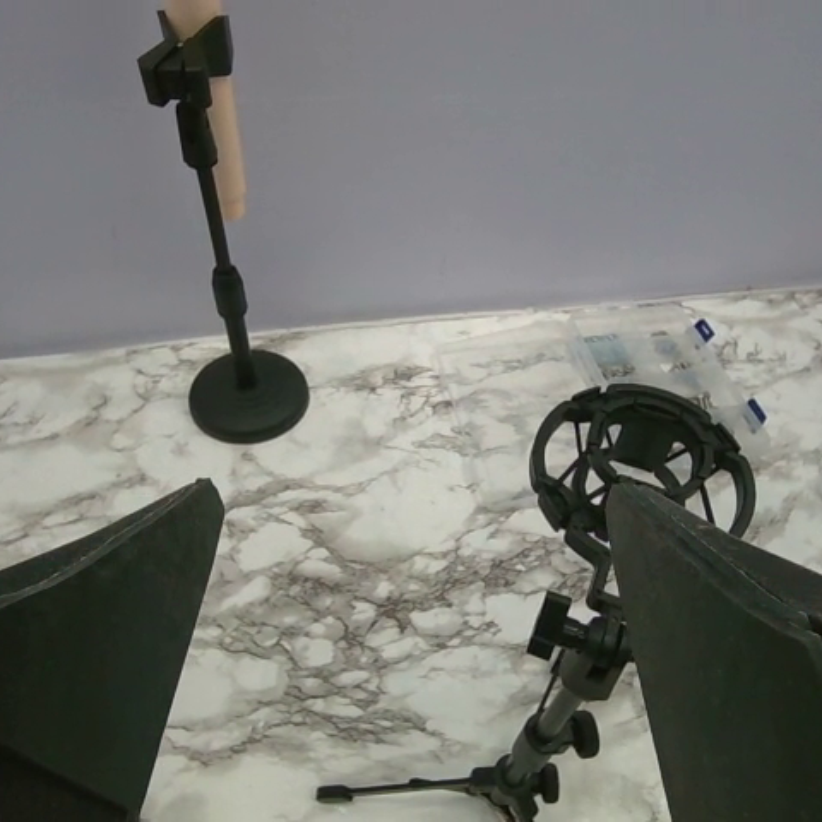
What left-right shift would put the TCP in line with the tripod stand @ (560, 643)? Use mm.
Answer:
Approximately 47 millimetres to the right.
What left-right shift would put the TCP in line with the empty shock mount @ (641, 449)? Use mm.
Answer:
Approximately 93 millimetres to the right.
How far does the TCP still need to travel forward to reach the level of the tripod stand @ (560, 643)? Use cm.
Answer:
0.9 centimetres or so.
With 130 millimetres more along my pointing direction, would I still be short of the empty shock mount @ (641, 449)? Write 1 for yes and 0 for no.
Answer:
0
